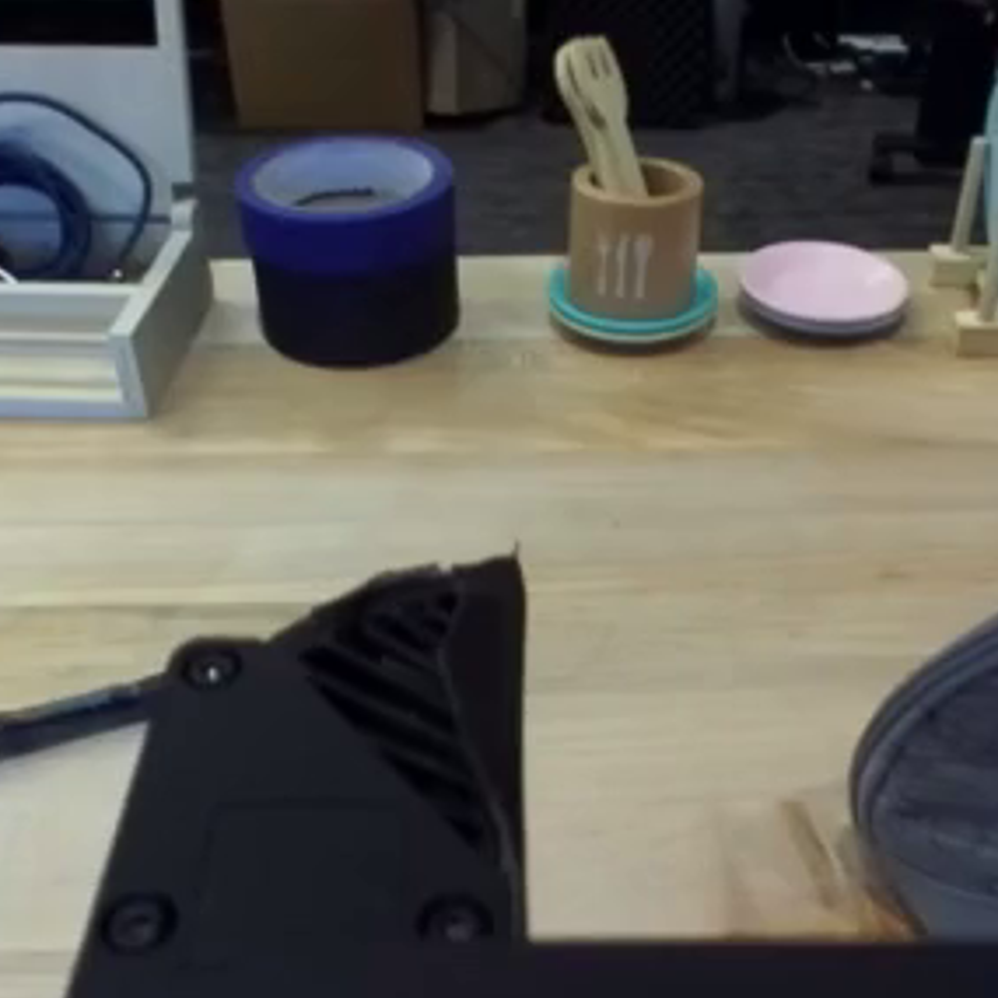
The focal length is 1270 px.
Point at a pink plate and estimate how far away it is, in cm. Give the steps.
Position in the image: (828, 285)
Opposite edges: (744, 283), (905, 283)
Span in the image = 905 - 744 = 161 px
True span ≈ 7.5 cm
Distance = focal length · true span / span in the image = 1270 · 7.5 / 161 = 59.2 cm
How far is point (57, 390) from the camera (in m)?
0.539
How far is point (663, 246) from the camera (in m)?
0.555
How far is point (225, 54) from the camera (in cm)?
322.1
